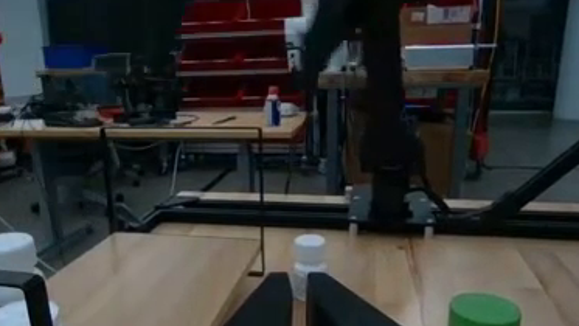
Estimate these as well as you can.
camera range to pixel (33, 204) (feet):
12
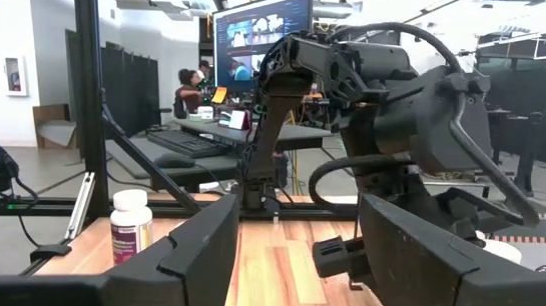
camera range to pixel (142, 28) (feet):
15
